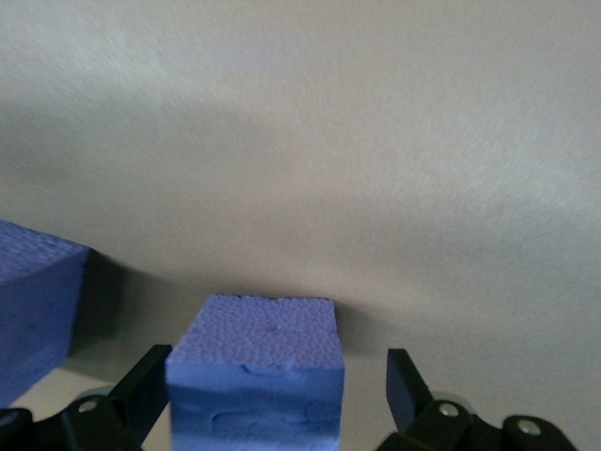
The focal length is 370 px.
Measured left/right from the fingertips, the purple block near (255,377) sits 4 mm to the left.
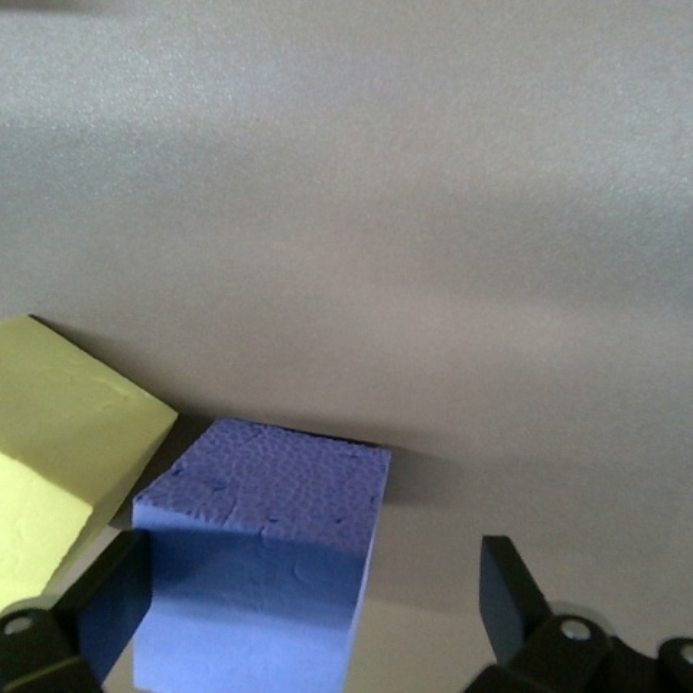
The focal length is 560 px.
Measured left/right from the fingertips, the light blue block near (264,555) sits 11 mm to the left.
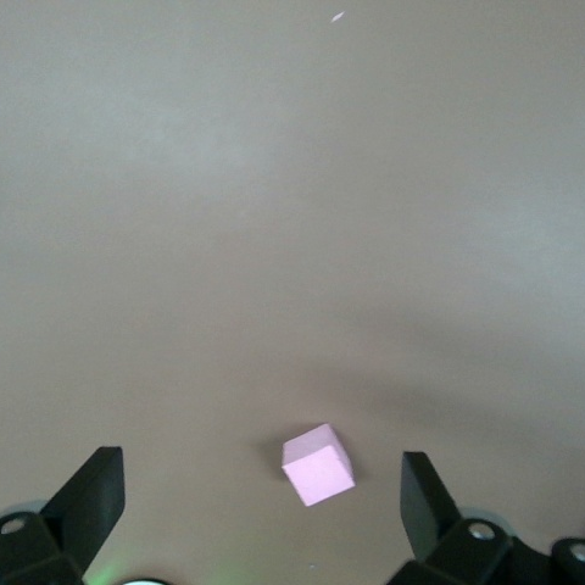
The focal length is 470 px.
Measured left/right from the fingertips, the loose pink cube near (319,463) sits 41 mm to the right.
